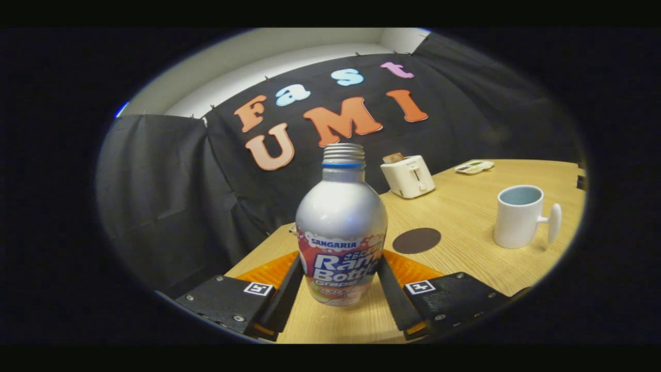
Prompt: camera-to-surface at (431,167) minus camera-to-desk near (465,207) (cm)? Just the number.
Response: 53.2

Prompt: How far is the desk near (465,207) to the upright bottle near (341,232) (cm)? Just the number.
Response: 38.3

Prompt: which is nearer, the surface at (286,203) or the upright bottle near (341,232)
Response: upright bottle near (341,232)

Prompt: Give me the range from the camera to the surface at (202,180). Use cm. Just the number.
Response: 84.0

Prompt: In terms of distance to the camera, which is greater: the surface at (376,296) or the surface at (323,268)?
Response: surface at (376,296)

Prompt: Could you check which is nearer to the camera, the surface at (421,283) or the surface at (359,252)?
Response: surface at (421,283)

